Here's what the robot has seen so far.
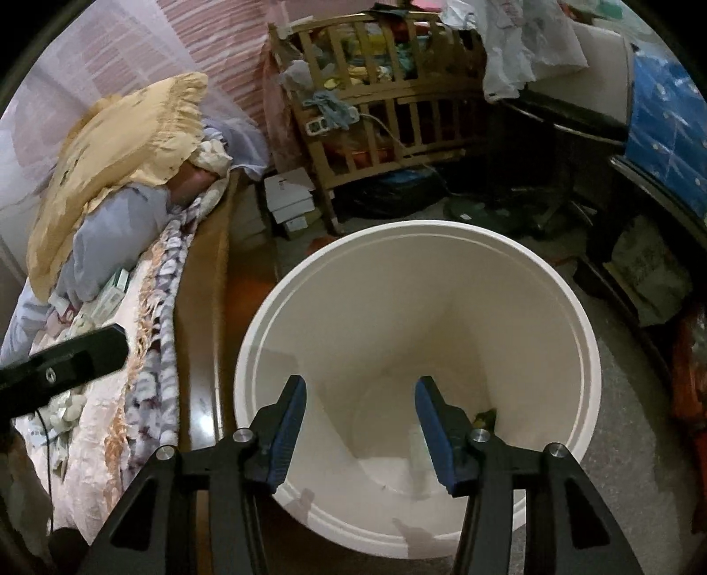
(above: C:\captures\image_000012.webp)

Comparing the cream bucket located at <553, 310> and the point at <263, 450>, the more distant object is the cream bucket located at <553, 310>.
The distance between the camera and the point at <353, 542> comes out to 4.1 inches.
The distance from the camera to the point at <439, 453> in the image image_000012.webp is 3.1 inches.
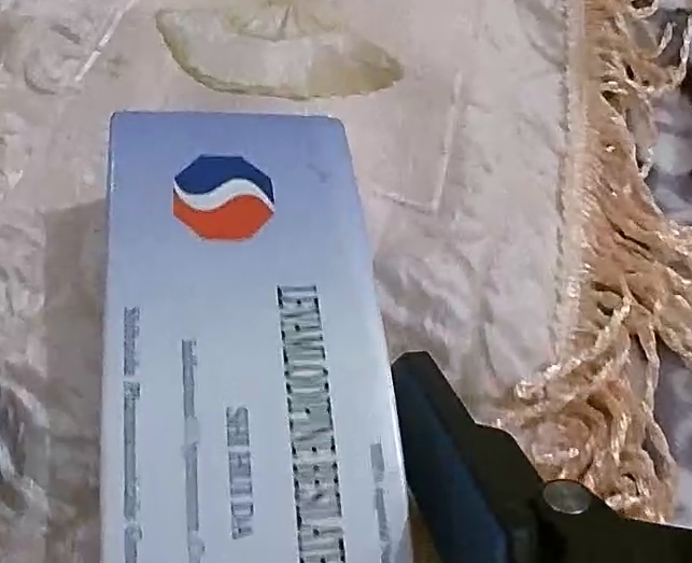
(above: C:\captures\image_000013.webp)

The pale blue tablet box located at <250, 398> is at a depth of 3.7 inches.
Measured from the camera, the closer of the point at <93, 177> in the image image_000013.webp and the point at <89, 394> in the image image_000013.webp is the point at <89, 394> in the image image_000013.webp.
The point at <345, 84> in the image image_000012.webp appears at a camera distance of 25.1 inches.
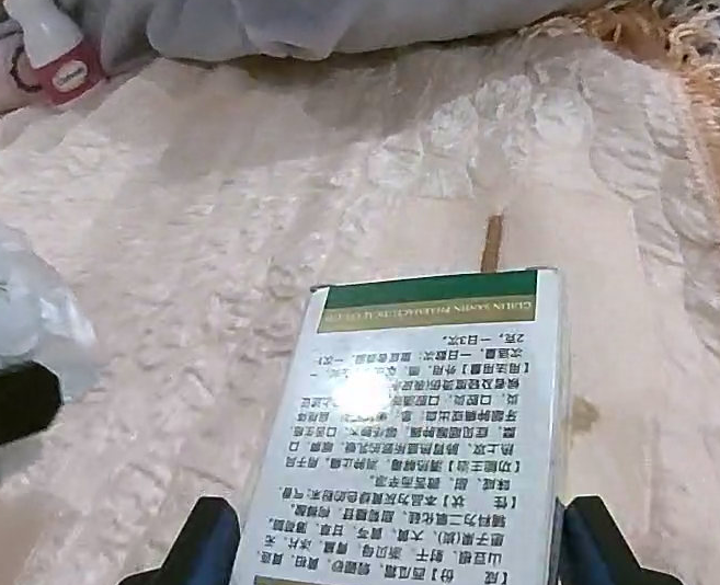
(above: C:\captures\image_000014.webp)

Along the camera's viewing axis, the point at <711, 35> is 10.5 inches out.
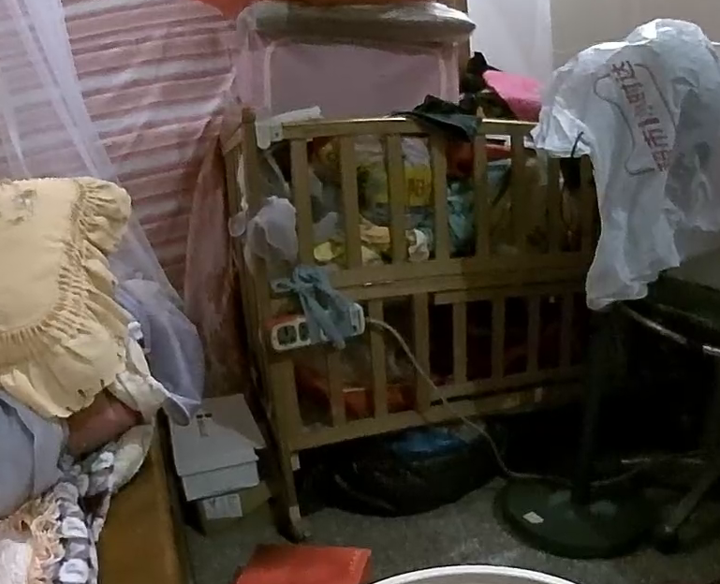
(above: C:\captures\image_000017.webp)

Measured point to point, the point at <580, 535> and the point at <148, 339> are 34.1 inches apart.
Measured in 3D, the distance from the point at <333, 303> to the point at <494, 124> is 18.6 inches.
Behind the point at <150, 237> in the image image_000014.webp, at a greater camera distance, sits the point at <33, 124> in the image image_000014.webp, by 6.0 inches.
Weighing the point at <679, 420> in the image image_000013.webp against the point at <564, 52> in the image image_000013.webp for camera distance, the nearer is the point at <679, 420> in the image image_000013.webp.
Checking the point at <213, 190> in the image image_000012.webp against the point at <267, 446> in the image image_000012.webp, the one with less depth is the point at <267, 446> in the image image_000012.webp.
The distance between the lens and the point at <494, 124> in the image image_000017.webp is 42.9 inches.
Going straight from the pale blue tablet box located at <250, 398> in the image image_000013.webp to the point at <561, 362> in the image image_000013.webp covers 2.4 inches.
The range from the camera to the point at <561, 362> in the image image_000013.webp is 4.8 inches.
